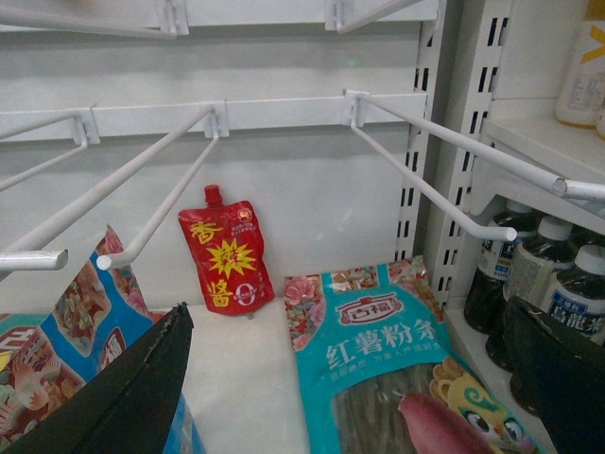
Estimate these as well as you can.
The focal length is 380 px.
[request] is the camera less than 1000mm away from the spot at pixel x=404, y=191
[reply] Yes.
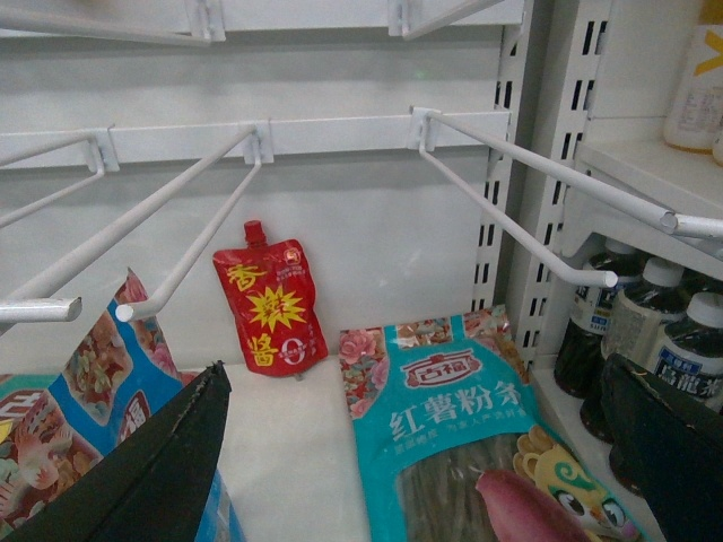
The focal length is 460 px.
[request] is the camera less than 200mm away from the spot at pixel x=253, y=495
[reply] No.
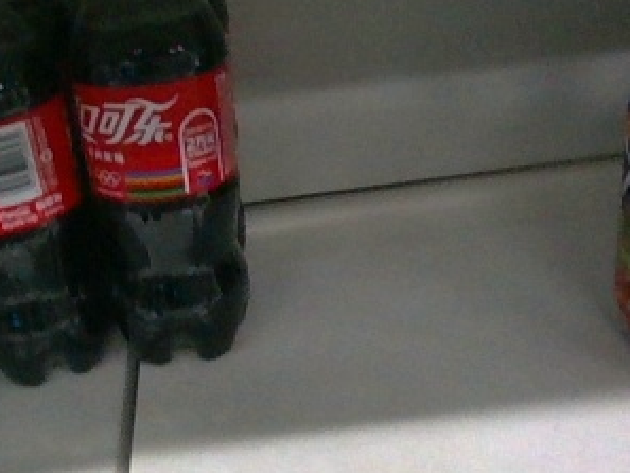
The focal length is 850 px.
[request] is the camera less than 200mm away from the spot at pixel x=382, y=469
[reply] No.
